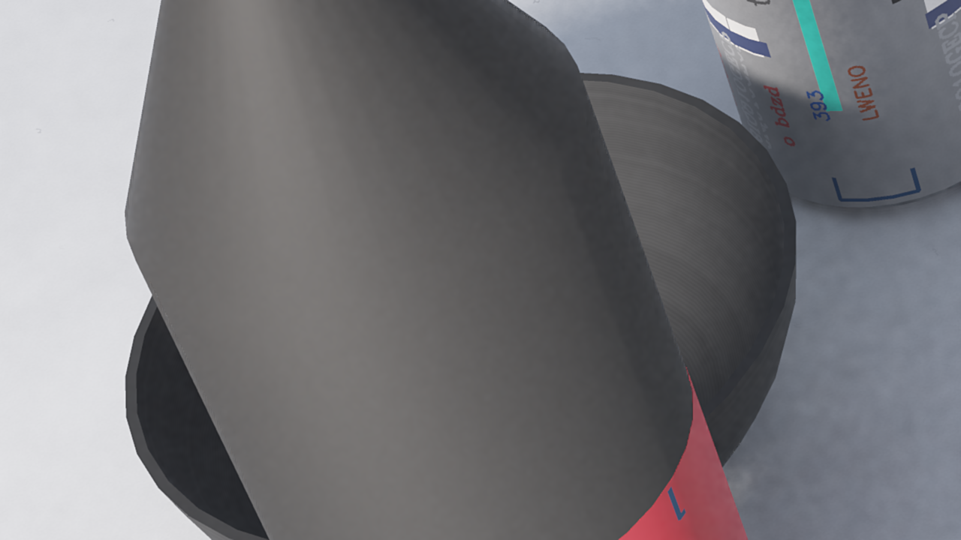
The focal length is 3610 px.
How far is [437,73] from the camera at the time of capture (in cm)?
62.4

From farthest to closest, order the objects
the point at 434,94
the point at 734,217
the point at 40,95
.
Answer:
1. the point at 40,95
2. the point at 734,217
3. the point at 434,94

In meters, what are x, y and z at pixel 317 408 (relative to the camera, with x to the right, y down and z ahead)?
(-0.029, 0.025, 0.642)

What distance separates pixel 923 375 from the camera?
911mm

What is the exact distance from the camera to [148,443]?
890 millimetres

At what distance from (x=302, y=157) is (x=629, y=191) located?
338mm

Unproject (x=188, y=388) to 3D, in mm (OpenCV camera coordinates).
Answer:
(-75, 31, 928)

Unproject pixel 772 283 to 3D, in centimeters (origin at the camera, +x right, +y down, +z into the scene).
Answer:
(7.3, 0.3, 89.8)

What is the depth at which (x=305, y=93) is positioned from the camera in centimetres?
61.7

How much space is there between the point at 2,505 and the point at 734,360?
21.0cm

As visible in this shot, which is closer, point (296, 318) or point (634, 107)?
point (296, 318)

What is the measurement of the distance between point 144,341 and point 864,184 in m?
0.194

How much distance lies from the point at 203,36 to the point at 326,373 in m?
0.064

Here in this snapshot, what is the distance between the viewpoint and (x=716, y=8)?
937 millimetres

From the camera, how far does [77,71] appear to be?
1123 mm

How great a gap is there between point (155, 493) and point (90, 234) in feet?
0.396

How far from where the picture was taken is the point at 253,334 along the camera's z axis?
0.634 metres

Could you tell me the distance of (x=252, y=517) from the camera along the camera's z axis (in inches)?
35.81

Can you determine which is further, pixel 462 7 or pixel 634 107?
pixel 634 107

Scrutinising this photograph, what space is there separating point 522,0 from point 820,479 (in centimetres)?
24.0

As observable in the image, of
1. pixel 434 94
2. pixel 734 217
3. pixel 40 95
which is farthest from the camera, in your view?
pixel 40 95

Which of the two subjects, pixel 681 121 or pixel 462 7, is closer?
pixel 462 7

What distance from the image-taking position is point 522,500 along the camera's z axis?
0.659 meters
